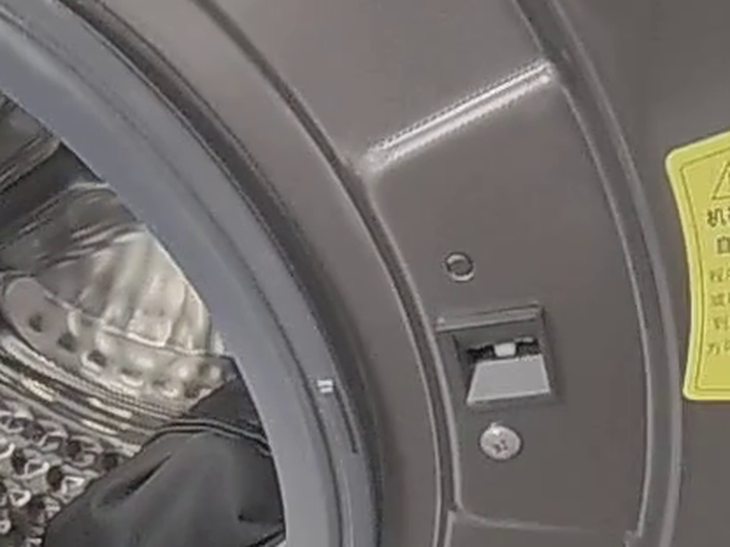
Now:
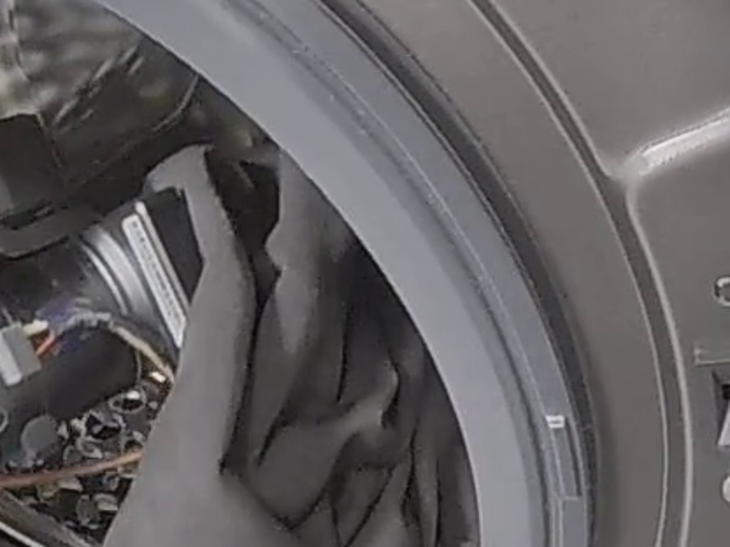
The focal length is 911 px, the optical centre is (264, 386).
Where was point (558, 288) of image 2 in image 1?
[319, 272]
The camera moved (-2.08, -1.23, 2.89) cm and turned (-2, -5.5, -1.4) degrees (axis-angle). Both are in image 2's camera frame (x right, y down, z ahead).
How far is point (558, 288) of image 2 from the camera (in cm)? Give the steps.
Same point in image 1: (319, 272)
Lens distortion: too large to triangulate
Estimated depth ≈ 15.0 cm
